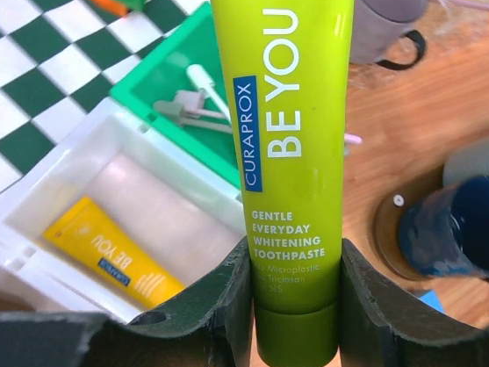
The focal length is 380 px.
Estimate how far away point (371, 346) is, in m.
0.077
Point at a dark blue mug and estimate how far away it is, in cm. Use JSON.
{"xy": [487, 219], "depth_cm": 36.9}
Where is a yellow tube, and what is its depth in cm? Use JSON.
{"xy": [86, 234], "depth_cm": 30.7}
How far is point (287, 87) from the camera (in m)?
0.098
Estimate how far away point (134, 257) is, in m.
0.296
